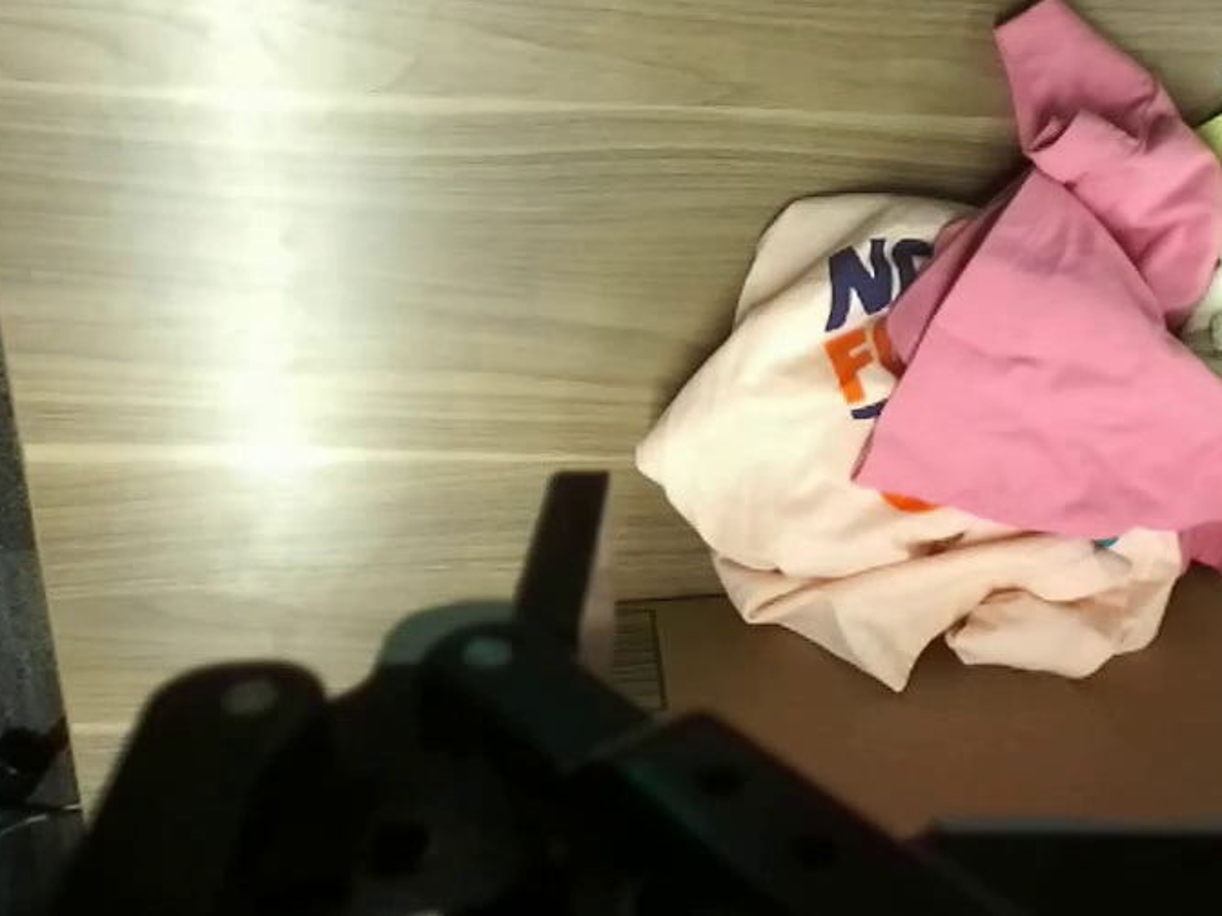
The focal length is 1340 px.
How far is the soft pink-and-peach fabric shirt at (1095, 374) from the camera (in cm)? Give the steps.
Real span ~ 20.1 cm
Opposite edges: (1054, 532), (1169, 95)
Span in the image = sqrt((1169 - 1054)**2 + (532 - 95)**2) = 452 px
Depth = focal length * real span / span in the image = 1340 * 20.1 / 452 = 59.6 cm
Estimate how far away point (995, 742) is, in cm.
60.0
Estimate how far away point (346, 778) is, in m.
0.108
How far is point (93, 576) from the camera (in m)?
0.648
